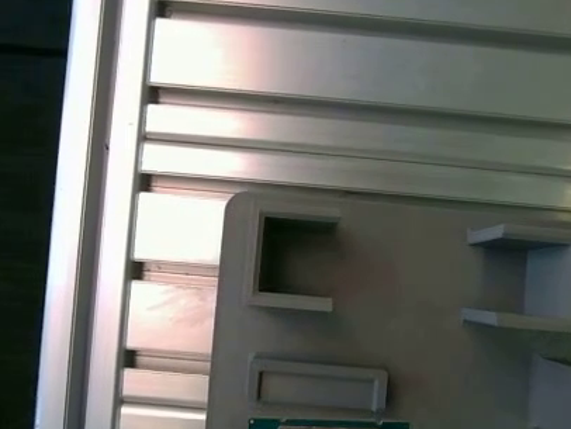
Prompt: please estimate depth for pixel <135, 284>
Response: 24.8 centimeters

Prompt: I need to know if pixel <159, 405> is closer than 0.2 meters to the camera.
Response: No

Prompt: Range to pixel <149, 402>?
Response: 24.4 centimeters

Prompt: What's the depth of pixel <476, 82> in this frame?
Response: 25.7 centimeters

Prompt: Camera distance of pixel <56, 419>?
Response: 24.1 centimeters

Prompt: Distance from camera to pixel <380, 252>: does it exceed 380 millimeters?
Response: No

